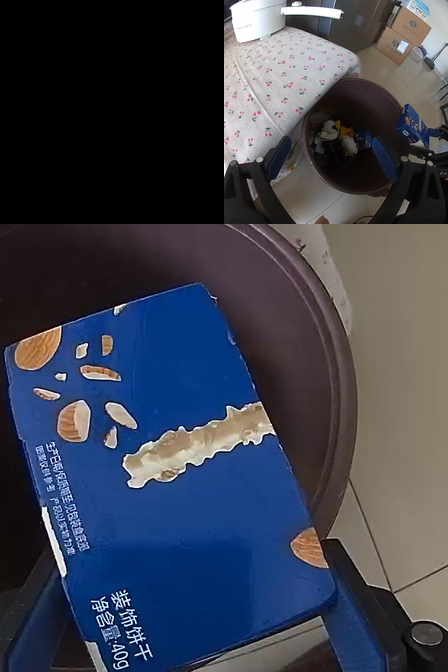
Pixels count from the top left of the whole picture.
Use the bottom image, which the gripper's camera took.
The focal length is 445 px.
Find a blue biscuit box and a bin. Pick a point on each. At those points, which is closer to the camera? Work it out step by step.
Blue biscuit box: pixel (165, 446), depth: about 10.2 cm
Bin: pixel (338, 374), depth: about 17.3 cm
Compare the depths: 10.2 < 17.3
Answer: blue biscuit box
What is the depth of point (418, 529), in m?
0.417
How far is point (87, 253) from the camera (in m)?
0.255
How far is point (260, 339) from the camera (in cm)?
26.1
